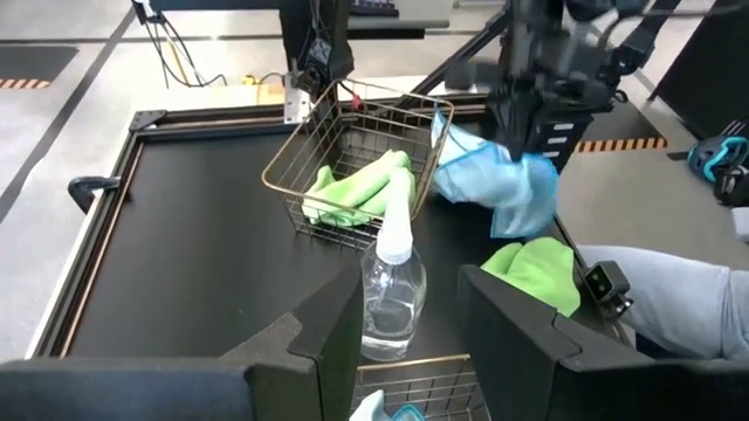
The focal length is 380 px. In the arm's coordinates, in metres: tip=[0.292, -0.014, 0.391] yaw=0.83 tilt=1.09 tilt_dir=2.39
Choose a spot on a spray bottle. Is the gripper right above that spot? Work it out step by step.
Spray bottle: pixel (392, 291)
Spot straight below the gripper: below the picture
Gap right in the picture ≈ 0.008 m
Gap up in the picture ≈ 0.136 m
Picture right, in the arm's axes = (cos(yaw), sin(yaw)) = (cos(0.83), sin(0.83)) = (0.675, 0.738)
Picture up, in the arm's axes = (-sin(yaw), cos(yaw)) = (-0.738, 0.675)
Move = gap right · picture right + gap up · picture up = 0.008 · (0.675, 0.738) + 0.136 · (-0.738, 0.675) = (-0.095, 0.098) m
Goal = tip + move = (0.292, -0.014) + (-0.095, 0.098) = (0.197, 0.084) m
Distance to move = √((-0.095)² + 0.098²) = 0.136 m
Lined up (within 0.02 m)? 0.136 ≥ 0.02, so no
